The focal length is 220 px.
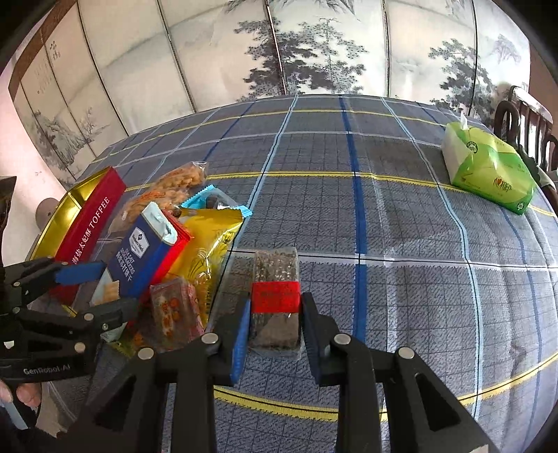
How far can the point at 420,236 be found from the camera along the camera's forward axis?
0.500 feet

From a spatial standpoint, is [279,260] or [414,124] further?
[414,124]

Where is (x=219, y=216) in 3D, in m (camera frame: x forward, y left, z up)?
(0.170, 0.045, 0.020)

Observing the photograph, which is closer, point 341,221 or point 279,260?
point 279,260

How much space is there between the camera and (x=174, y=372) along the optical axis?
62mm

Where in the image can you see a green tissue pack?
[488,171]

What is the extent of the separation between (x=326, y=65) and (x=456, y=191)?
85.0 centimetres

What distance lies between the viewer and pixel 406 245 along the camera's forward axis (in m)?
0.15

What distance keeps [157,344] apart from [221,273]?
79 mm

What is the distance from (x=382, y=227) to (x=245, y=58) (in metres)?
0.96

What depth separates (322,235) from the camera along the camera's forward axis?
17.3 centimetres

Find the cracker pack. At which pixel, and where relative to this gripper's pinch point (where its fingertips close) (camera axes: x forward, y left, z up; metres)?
(140, 258), offset (0.005, 0.100, 0.024)

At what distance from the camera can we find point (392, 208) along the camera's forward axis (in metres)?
0.18

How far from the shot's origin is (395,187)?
0.19 metres

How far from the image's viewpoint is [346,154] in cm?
24.1

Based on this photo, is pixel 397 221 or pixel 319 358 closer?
pixel 319 358

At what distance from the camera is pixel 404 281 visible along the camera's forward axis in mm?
134

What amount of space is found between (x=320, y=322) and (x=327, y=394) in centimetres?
5.6

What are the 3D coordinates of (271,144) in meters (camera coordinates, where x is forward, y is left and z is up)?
(0.284, 0.005, 0.138)

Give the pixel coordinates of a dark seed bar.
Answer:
[276,272]
